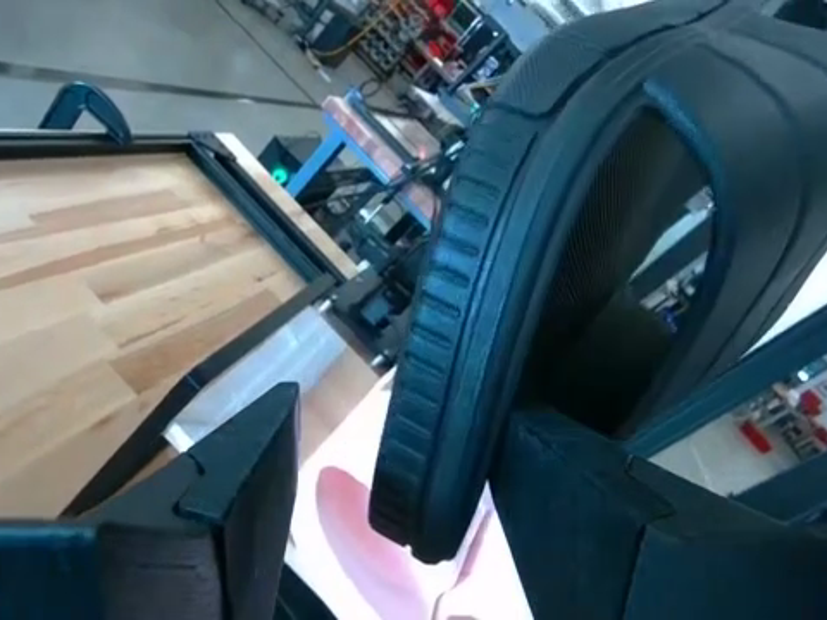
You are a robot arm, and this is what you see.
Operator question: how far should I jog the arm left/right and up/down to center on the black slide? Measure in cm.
You'd go 4.3 cm right and 5.8 cm up.
